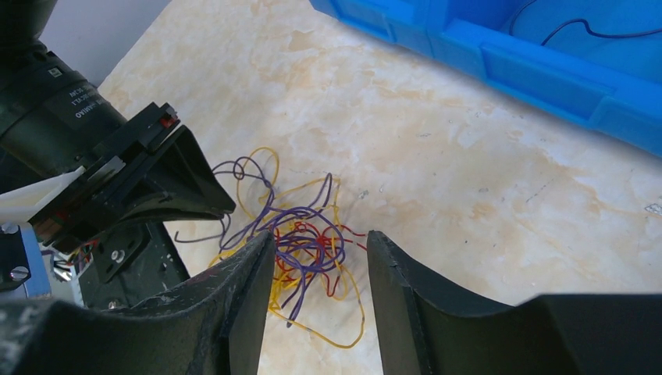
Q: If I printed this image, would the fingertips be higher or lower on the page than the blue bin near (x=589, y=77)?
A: Lower
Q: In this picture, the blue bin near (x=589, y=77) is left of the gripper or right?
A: Right
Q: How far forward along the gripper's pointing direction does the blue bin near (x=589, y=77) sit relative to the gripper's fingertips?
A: Roughly 6.9 centimetres
